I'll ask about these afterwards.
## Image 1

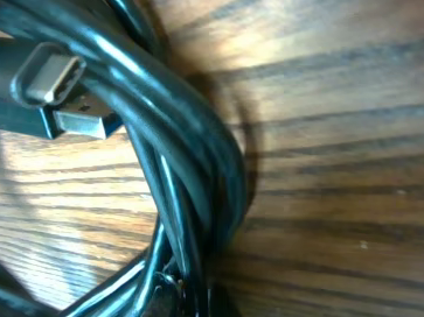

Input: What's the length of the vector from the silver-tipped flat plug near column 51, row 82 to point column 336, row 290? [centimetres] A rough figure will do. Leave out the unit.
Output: 7
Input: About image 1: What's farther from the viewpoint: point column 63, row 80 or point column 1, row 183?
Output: point column 1, row 183
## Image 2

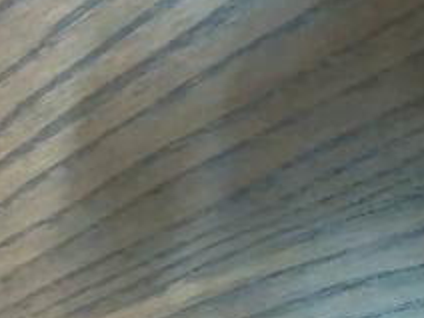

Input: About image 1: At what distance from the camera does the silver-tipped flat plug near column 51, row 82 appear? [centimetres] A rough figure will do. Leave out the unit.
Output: 7
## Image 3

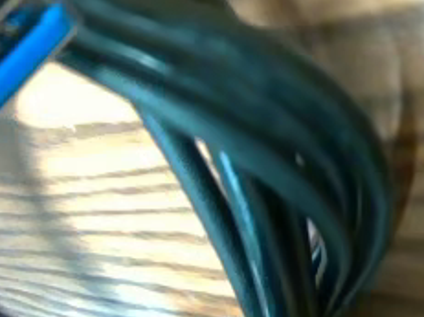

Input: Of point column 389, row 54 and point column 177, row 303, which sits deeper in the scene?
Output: point column 177, row 303
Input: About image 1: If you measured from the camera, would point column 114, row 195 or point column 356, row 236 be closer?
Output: point column 356, row 236
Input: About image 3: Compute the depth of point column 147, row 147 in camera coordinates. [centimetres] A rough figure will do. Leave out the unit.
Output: 11
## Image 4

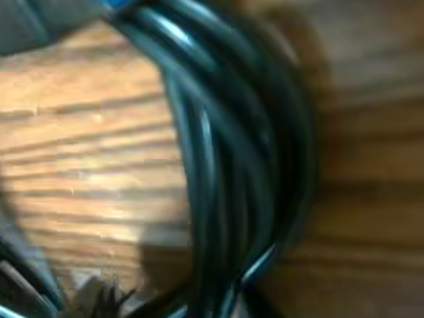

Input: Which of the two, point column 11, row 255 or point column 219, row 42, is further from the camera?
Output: point column 11, row 255
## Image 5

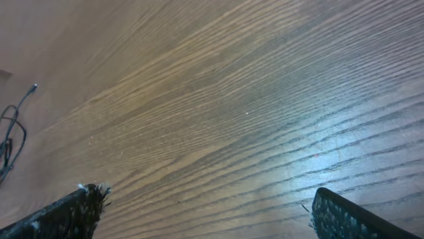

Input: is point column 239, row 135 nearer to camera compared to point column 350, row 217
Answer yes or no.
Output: No.
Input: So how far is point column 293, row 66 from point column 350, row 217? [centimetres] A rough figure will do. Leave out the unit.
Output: 15
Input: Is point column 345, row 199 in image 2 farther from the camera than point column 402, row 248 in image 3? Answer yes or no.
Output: Yes.
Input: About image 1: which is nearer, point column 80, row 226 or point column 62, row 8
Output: point column 62, row 8
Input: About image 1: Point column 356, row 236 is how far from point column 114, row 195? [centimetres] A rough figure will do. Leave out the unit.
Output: 7
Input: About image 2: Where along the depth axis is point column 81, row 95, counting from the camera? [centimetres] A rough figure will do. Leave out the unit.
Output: 15
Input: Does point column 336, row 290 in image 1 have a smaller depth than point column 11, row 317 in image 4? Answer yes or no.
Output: Yes.
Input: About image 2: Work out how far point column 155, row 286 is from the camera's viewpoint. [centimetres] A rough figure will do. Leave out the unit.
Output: 17
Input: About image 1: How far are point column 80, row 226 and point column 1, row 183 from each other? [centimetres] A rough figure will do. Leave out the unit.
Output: 4
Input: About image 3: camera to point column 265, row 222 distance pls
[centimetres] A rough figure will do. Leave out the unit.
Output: 8
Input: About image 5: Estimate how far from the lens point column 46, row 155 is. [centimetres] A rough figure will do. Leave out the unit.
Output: 45
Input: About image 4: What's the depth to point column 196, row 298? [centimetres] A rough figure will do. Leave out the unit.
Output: 9
